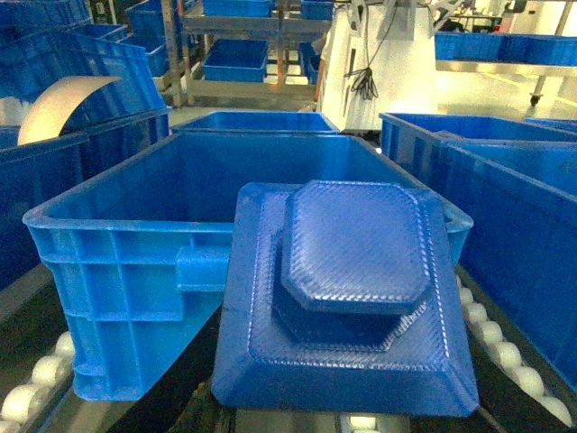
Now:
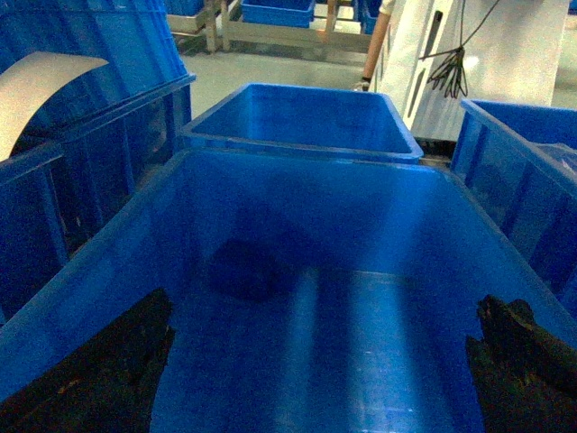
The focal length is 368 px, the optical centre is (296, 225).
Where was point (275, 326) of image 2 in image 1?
hidden
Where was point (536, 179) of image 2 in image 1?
[421, 146]
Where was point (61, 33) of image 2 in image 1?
[82, 67]
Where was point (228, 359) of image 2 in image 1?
hidden
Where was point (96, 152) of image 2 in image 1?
[105, 149]
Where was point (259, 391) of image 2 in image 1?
hidden
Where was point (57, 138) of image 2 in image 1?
[83, 131]
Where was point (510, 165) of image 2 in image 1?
[409, 144]
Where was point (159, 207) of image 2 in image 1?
[164, 156]
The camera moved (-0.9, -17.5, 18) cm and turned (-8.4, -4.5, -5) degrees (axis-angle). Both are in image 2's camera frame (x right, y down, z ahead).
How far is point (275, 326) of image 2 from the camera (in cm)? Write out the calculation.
Match in image 1: hidden, so can't triangulate
Estimated depth: about 41.3 cm
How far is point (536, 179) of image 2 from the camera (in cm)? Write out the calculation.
Match in image 1: (421, 146)
Lens distortion: small
Corrected for the turn = (421, 146) rotated by (8.4, 4.5, 5) degrees = (470, 97)
Parallax in y = 97 - 179 = -82 px
Pixels from centre = 97 - 225 = -128 px
Depth = (focal length * move down - pixels from centre * move ahead) / parallax = (368 * (-17.5) - (-128) * 18) / (-82) = (-6440 - (-2304)) / (-82) = -4136 / (-82) = 50.4 cm
